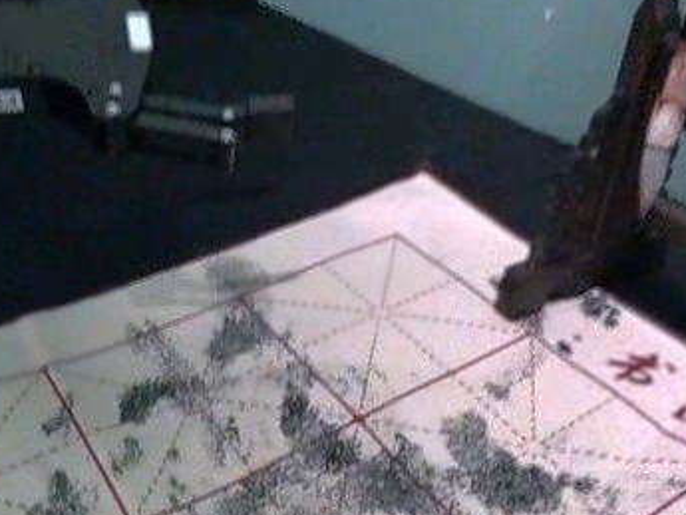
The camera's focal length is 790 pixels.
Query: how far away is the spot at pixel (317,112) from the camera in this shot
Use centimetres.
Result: 55.7
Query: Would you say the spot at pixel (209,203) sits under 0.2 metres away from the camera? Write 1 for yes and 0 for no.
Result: 0
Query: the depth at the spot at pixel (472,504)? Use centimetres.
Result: 28.1
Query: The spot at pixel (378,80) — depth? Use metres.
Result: 0.603
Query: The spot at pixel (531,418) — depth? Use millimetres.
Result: 318
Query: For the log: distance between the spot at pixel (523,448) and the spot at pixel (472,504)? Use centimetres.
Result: 3.7
